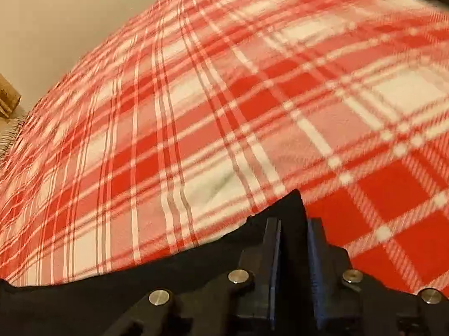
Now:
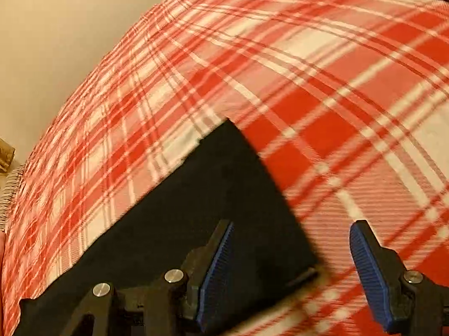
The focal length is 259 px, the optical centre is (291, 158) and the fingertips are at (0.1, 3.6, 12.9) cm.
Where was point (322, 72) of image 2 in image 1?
[431, 146]
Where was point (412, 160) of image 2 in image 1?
out of view
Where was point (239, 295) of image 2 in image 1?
out of view
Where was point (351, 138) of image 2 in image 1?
out of view
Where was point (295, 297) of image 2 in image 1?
out of view
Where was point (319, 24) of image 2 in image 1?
[418, 62]
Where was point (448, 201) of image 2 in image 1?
out of view
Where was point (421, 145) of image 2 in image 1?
out of view
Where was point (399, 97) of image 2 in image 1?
out of view
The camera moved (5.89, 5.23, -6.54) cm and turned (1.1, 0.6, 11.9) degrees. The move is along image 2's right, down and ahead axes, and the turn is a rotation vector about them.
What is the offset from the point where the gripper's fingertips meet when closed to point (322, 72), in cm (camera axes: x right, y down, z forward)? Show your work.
Match in image 1: (431, 146)
Lens distortion: too large to triangulate
Depth by eye ≈ 21.9 cm
Right of the camera ≈ 2.7 cm
Down from the camera ≈ -7.6 cm
Offset = (right, down, depth) - fingertips = (2.7, -7.6, 21.9) - (0.1, 3.6, 12.9) = (2.6, -11.2, 9.0) cm
Would closing now pinch that exact spot? no
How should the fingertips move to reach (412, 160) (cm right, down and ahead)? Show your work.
Match in image 1: out of view, so can't triangulate
Depth by eye ≈ 15.4 cm
Right of the camera ≈ 7.8 cm
Down from the camera ≈ 0.1 cm
Offset = (right, down, depth) - fingertips = (7.8, 0.1, 15.4) - (0.1, 3.6, 12.9) = (7.7, -3.5, 2.5) cm
Would closing now pinch that exact spot? no
